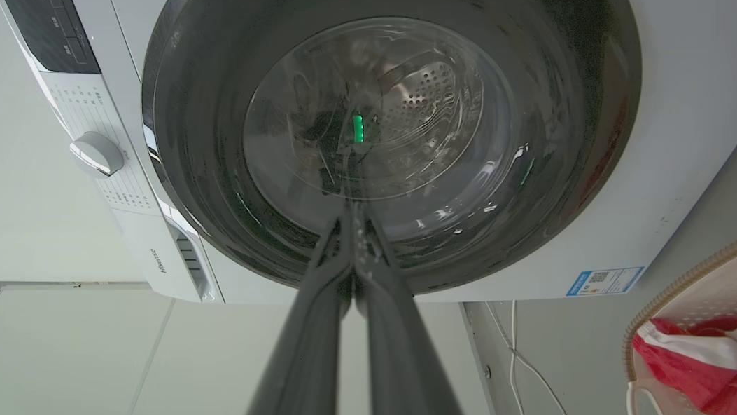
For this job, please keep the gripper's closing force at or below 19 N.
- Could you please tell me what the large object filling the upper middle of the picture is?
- It is a front-loading washing machine with a round glass door.
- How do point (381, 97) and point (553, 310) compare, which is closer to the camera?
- point (381, 97)
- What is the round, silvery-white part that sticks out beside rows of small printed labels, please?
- A control knob
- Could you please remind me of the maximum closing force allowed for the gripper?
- The gripper's closing force may be at most 19 N.
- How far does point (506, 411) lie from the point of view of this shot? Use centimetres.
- 120.8 cm
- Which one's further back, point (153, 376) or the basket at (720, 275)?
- point (153, 376)
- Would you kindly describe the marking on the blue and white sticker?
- A square black-and-white code
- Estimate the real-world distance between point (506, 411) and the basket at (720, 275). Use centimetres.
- 106.5 cm
